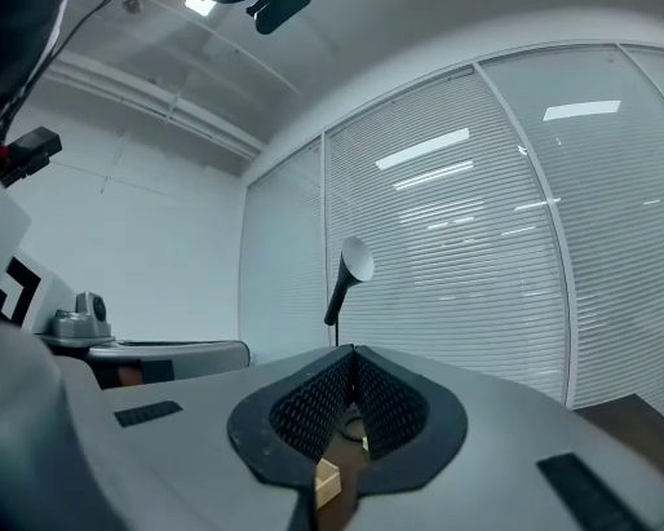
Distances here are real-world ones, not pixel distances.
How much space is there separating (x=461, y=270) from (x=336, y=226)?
2.231 ft

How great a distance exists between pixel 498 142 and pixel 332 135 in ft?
3.353

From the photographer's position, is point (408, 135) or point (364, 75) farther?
point (364, 75)

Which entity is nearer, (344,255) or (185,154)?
(344,255)

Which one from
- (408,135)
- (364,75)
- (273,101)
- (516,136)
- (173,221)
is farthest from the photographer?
(273,101)

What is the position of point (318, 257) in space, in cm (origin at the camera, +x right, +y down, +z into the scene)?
(-8.0, -4.5, 114.1)

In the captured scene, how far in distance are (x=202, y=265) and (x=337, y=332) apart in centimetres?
152.3

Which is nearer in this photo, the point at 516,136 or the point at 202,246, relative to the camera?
the point at 516,136

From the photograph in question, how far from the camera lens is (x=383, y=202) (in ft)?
2.946

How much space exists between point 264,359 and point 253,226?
3.637 feet

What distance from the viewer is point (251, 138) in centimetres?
164.6

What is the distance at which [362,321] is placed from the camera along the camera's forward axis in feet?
3.021

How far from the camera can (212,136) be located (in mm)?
1479

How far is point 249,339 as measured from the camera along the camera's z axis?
61.37 inches

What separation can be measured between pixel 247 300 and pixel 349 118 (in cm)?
160.5

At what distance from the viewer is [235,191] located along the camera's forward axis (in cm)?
196.2

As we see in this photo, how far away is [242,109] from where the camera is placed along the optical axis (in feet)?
5.974

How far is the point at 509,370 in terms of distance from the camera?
1.625ft

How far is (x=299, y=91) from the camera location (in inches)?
54.67

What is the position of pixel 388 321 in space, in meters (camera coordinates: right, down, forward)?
(0.247, 0.251, 0.834)

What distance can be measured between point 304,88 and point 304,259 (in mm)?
1730

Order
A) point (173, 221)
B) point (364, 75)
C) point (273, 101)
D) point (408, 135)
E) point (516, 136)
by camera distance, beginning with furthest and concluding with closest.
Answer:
1. point (273, 101)
2. point (173, 221)
3. point (364, 75)
4. point (408, 135)
5. point (516, 136)

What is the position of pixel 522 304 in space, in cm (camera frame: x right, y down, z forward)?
(65.8, 15.1, 49.6)
